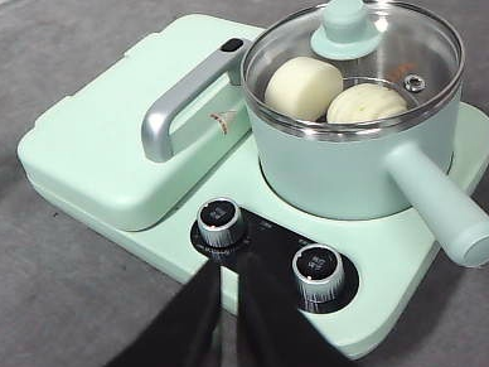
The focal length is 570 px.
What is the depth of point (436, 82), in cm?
40.0
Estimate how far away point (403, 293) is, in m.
0.364
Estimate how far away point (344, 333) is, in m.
0.351
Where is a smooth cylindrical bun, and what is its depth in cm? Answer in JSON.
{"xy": [305, 85], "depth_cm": 43.3}
